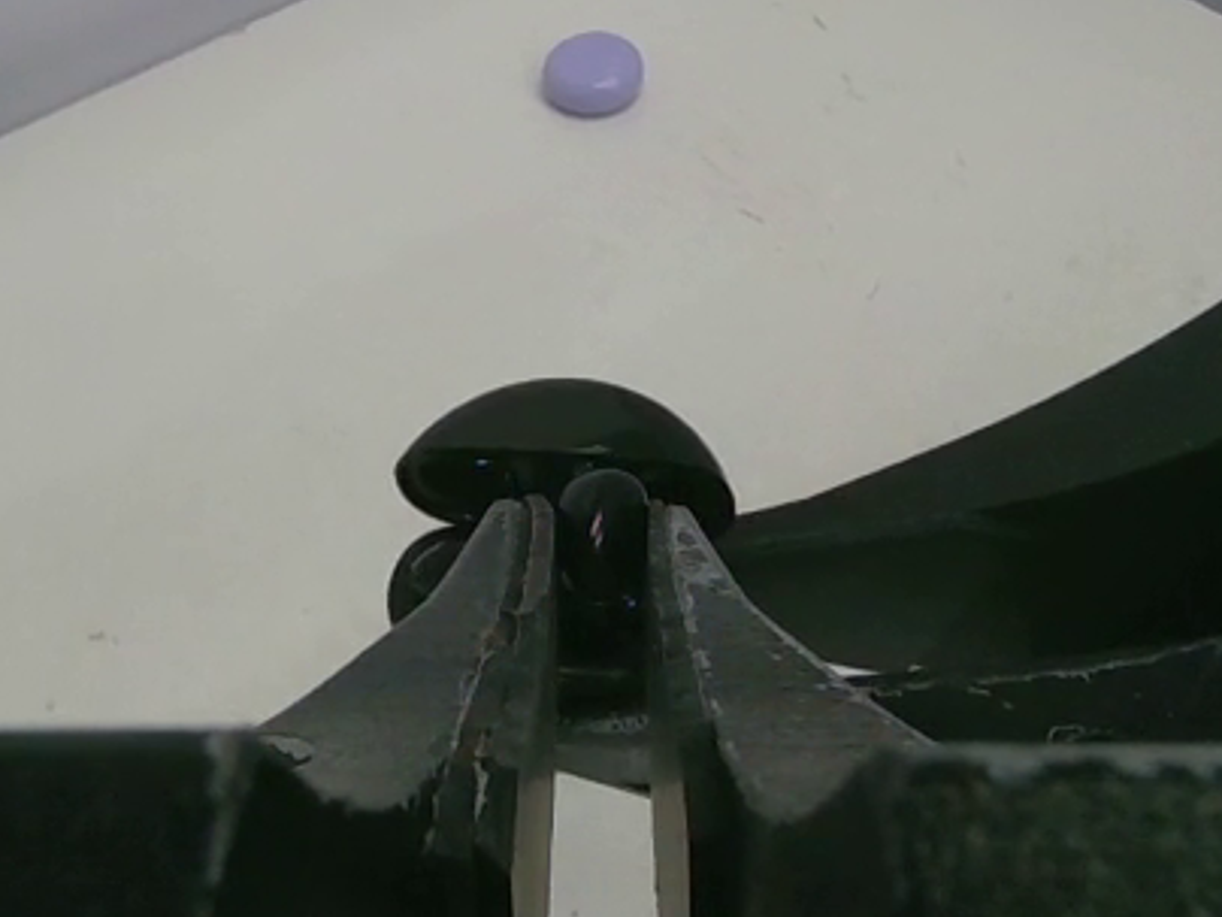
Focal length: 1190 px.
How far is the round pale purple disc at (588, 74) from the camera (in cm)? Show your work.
Physical size: about 4.9 cm
Edge pixels: (542, 74), (642, 74)
Size in the image = 642 - 542 = 100 px
Depth = focal length * physical size / size in the image = 1190 * 4.9 / 100 = 58.3 cm
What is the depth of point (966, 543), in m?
0.160
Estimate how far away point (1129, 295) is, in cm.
50.3
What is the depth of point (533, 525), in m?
0.135
